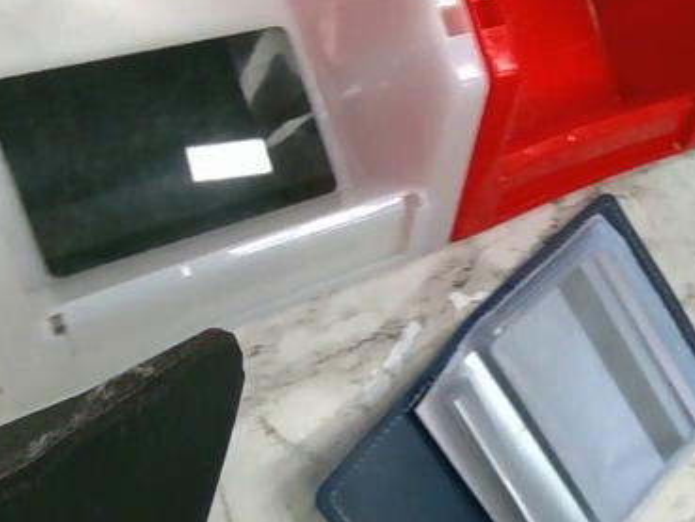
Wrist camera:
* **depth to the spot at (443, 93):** 20.0 centimeters
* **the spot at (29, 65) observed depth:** 23.5 centimeters
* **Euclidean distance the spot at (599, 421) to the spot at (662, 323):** 5.1 centimeters
